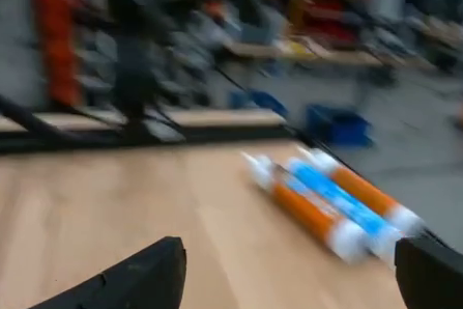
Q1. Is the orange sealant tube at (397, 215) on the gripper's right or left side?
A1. Looks like right.

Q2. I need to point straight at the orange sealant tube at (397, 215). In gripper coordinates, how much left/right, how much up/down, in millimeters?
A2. You'd move 190 mm to the right and 151 mm down.

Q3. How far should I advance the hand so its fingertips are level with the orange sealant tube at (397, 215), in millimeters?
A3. 344 mm along the approach axis.

